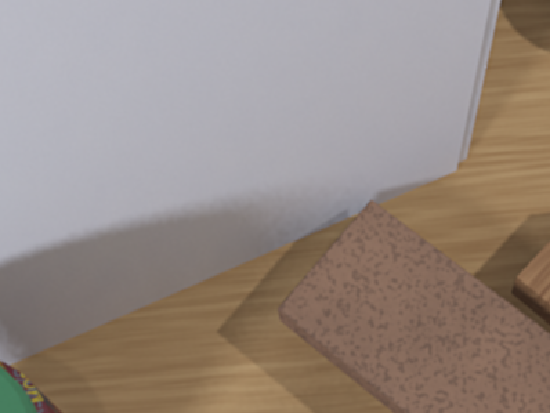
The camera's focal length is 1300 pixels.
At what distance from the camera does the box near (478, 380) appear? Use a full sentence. From the viewpoint of this photo, the box near (478, 380) is 594 millimetres away.
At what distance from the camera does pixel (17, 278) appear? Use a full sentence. From the viewpoint of this photo, pixel (17, 278) is 538 millimetres away.
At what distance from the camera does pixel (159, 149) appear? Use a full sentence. From the viewpoint of this photo, pixel (159, 149) is 485 millimetres away.
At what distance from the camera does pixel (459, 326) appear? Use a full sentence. From the viewpoint of this photo, pixel (459, 326) is 603 millimetres away.
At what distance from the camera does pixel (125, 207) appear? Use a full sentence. From the viewpoint of this photo, pixel (125, 207) is 520 millimetres away.
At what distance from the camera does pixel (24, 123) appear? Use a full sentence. From the viewpoint of this photo, pixel (24, 123) is 423 millimetres away.
